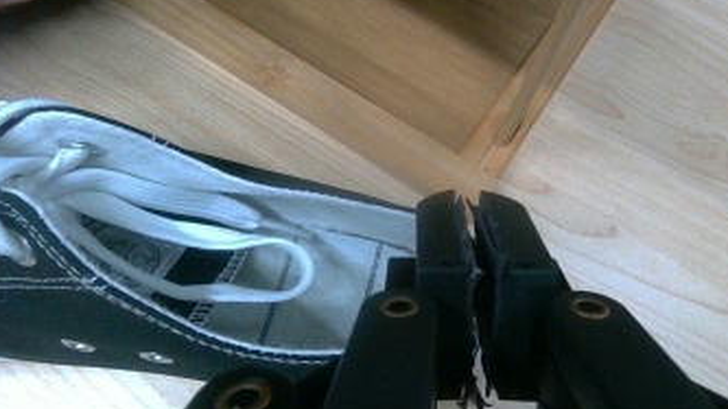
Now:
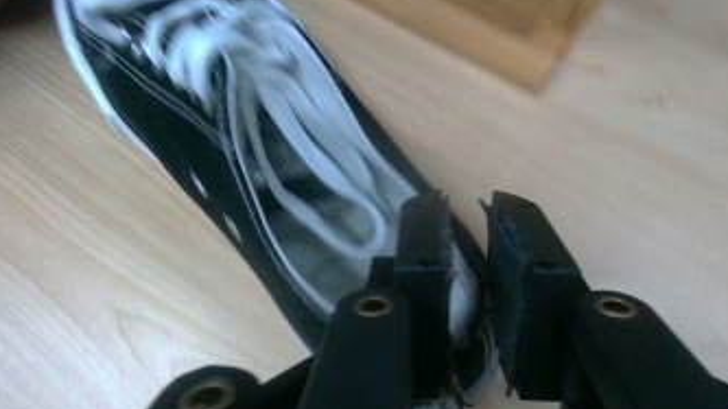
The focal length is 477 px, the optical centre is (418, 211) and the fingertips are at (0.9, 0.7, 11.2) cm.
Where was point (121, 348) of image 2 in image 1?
out of view
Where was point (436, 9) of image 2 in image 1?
[357, 113]
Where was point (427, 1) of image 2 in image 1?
[347, 100]
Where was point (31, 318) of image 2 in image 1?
out of view
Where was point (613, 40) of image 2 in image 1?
[562, 150]
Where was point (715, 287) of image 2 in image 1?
out of view
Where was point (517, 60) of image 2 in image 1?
[452, 180]
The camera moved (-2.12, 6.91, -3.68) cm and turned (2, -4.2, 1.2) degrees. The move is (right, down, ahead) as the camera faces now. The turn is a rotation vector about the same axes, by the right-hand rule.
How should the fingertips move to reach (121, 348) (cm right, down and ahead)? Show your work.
In image 1: out of view, so can't triangulate
Depth by eye ≈ 18.0 cm
Right of the camera ≈ -11.4 cm
Down from the camera ≈ 5.3 cm
Offset = (right, down, depth) − fingertips = (-11.4, 5.3, 18.0) − (0.9, 0.7, 11.2) = (-12.3, 4.6, 6.8) cm
If I closed now, would that point be between the fingertips? no
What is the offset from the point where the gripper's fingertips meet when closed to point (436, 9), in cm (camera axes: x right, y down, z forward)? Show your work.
In image 1: (357, 113)
Lens distortion: small
With the camera's turn undone = (357, 113) rotated by (-2, 4.2, -1.2) degrees = (391, 132)
Disparity in y = 132 − 9 = 123 px
Pixels from centre = 132 − 211 = -79 px
Depth = (focal length × move down − pixels from centre × move ahead) / disparity = (477 × 6.91 − (-79) × (-3.68)) / 123 = (3296.07 − 290.72) / 123 = 3005.35 / 123 = 24.4 cm
Right of the camera = (x − centre x) × depth / focal length = (436 − 418) × 24.4 / 477 = 0.9 cm
Down from the camera = (y − centre y) × depth / focal length = (9 − 211) × 24.4 / 477 = -10.3 cm
Offset = (right, down, depth) − fingertips = (0.9, -10.3, 24.4) − (0.9, 0.7, 11.2) = (0.0, -11.0, 13.2) cm
If I closed now, would that point be between the fingertips? no
